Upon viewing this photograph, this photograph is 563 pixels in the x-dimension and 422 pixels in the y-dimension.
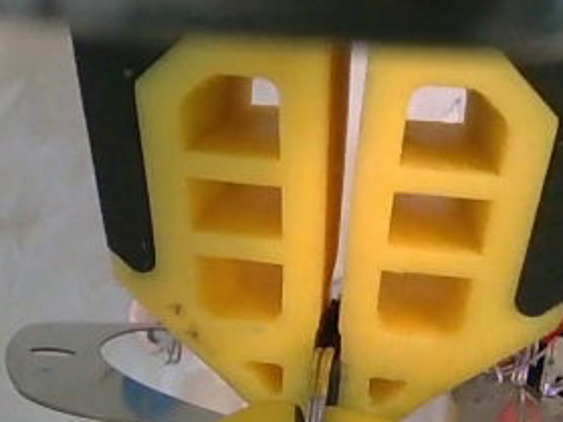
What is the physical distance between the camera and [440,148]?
8.5 centimetres

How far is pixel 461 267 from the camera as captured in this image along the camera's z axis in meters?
0.089

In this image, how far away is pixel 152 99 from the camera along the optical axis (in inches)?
3.30

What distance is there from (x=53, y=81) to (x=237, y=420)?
0.778ft

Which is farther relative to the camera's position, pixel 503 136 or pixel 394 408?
pixel 394 408

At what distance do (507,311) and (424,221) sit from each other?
0.047 feet

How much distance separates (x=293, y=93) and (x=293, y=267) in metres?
0.022

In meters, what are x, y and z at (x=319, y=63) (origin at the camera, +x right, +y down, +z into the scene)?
(0.004, -0.015, 0.079)

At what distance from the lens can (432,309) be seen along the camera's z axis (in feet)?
0.323

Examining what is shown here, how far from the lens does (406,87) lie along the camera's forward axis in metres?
0.078

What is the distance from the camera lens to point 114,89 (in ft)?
0.275

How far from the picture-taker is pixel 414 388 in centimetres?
10.0

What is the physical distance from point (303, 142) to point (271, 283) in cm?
2.6

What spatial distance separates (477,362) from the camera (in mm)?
97

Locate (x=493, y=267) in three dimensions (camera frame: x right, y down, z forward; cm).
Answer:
(2.4, 0.6, 8.9)

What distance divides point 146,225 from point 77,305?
0.208 m

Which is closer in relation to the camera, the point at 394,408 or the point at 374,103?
the point at 374,103

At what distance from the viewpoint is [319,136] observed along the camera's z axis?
0.083 meters

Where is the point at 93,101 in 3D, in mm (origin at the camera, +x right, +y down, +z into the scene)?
(-20, -12, 85)
